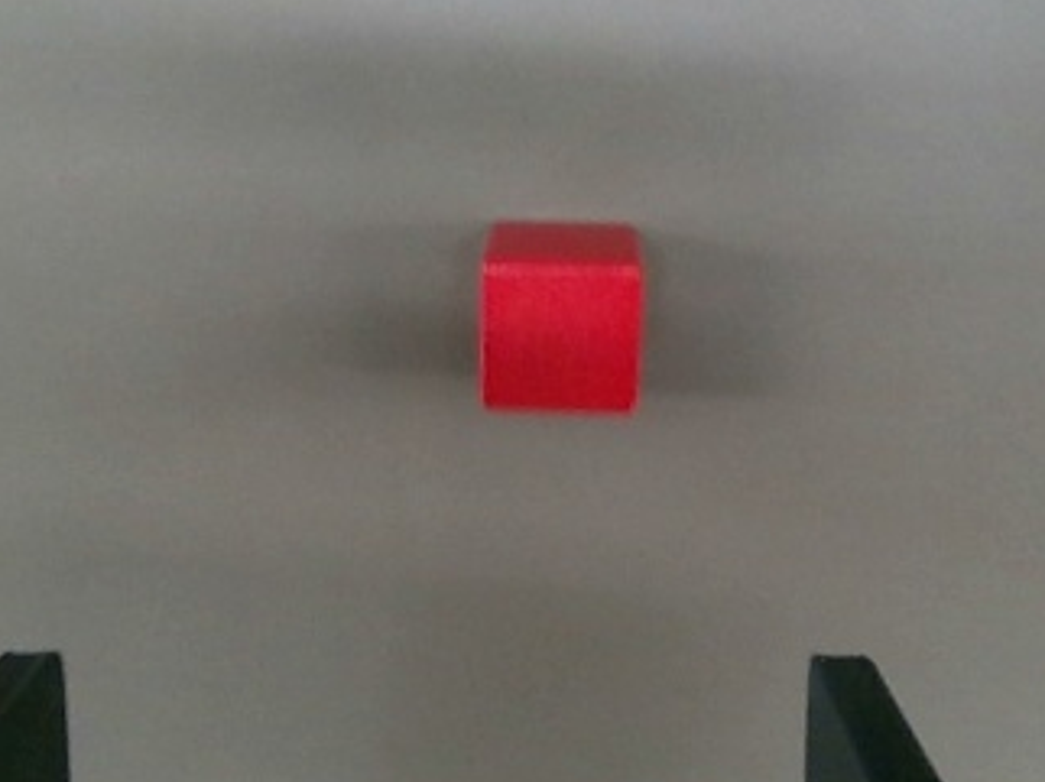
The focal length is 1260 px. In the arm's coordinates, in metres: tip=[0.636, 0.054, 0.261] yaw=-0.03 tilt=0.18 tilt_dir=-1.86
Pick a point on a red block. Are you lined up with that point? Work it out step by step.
Red block: at (563, 283)
Going straight down, the gripper lands at: (524, 188)
Error right in the image ≈ 0.014 m
Error up in the image ≈ -0.019 m
Image right, in the arm's axes = (cos(yaw), sin(yaw)) = (cos(-0.03), sin(-0.03)) = (1.000, -0.030)
Image up, in the arm's axes = (-sin(yaw), cos(yaw)) = (0.030, 1.000)
Move = error right · image right + error up · image up = 0.014 · (1.000, -0.030) + (-0.019) · (0.030, 1.000) = (0.013, -0.019) m
New position = tip + move = (0.636, 0.054) + (0.013, -0.019) = (0.649, 0.035) m
Length of the move = √(0.013² + (-0.019)²) = 0.023 m
Lined up (within 0.02 m)? 0.023 ≥ 0.02, so no
